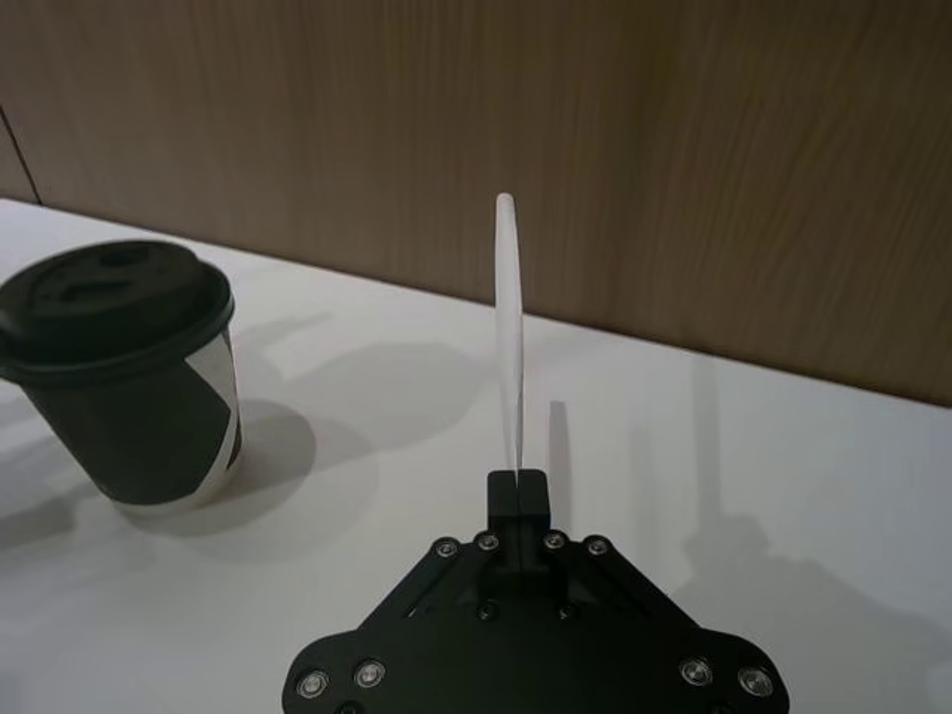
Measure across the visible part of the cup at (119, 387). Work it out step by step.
True span ~ 12.0 cm
Edge pixels: (111, 243), (126, 511)
Span in the image = sqrt((126 - 111)**2 + (511 - 243)**2) = 268 px
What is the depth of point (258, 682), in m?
0.211
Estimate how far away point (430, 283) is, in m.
0.437
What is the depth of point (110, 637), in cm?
22.4
